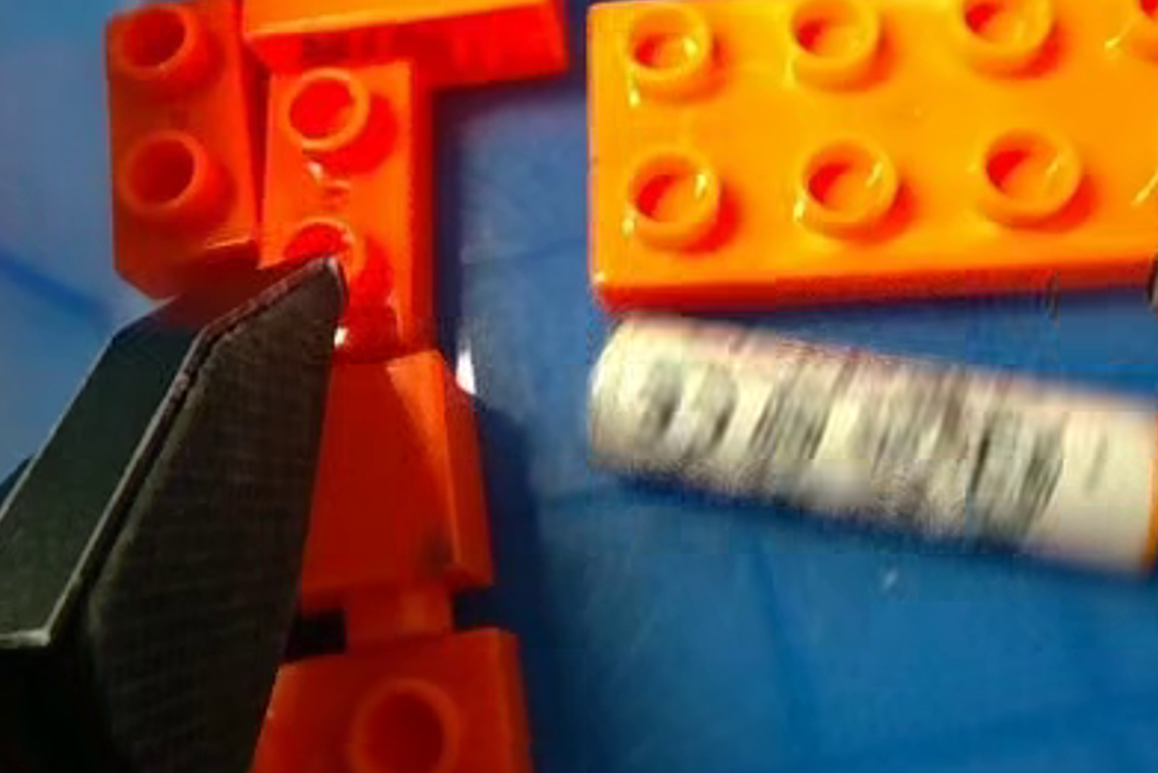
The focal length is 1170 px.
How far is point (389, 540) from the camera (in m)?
0.101
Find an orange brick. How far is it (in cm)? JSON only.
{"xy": [990, 131], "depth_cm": 10.7}
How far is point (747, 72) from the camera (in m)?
0.114
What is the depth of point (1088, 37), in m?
0.112
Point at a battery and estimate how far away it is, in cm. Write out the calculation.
Position in the image: (913, 445)
Opposite edges: (866, 526), (896, 360)
Span in the image = √((896 − 866)² + (526 − 360)²) = 169 px
Actual span ≈ 1.5 cm
Distance from the camera = focal length × actual span ÷ span in the image = 1170 × 1.5 ÷ 169 = 10.4 cm
